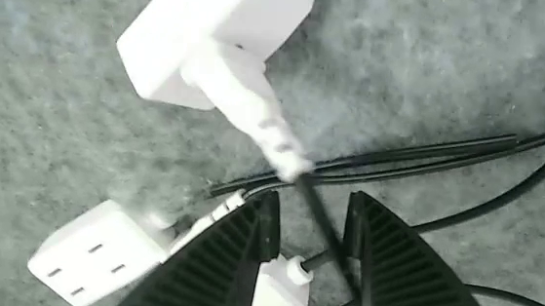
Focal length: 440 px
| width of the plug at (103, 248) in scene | 3.2 centimeters. |
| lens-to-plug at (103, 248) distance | 16.4 centimeters. |
